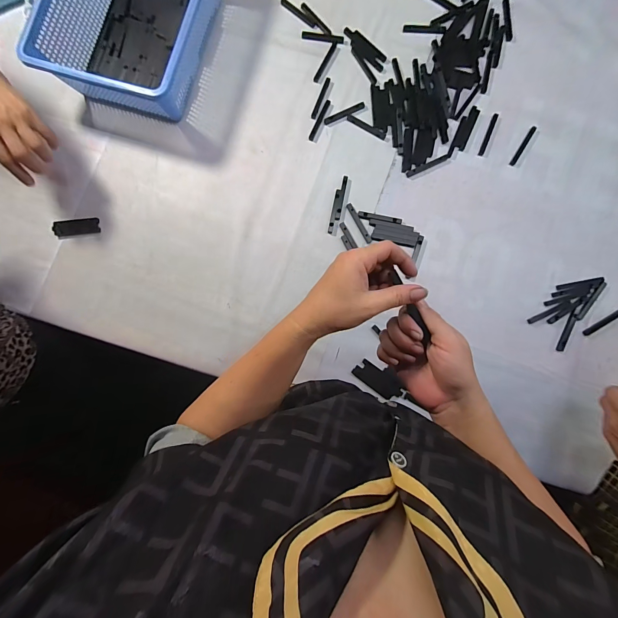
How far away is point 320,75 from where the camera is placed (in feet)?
1.91

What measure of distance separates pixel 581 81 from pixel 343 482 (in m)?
0.77

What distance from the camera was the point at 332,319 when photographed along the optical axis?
0.997ft

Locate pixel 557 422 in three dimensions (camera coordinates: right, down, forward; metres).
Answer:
(0.407, 0.185, 0.527)

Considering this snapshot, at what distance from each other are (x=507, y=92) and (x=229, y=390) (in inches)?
26.81

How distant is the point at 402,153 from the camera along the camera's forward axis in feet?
1.85

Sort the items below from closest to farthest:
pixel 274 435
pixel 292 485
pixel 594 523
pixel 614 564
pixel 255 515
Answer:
pixel 255 515
pixel 292 485
pixel 274 435
pixel 614 564
pixel 594 523

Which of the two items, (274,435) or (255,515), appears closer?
(255,515)

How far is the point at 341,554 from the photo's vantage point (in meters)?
0.18

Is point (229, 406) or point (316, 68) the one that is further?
point (316, 68)

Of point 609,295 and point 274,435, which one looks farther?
point 609,295

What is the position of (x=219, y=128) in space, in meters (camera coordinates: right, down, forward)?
(-0.161, -0.326, 0.582)

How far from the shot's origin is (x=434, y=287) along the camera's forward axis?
546 mm

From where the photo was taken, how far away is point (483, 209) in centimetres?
55.9

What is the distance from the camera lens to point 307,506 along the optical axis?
0.738ft

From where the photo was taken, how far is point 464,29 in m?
0.57

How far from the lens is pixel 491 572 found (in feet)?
0.62

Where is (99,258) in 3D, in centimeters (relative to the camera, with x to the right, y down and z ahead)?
(-36.8, -8.9, 56.6)

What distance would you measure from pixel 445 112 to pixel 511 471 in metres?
0.57

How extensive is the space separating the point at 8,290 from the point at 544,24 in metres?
1.06

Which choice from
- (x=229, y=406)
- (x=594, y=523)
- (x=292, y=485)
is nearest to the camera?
(x=292, y=485)

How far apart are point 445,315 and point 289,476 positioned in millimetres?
413

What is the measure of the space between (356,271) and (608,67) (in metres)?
0.68
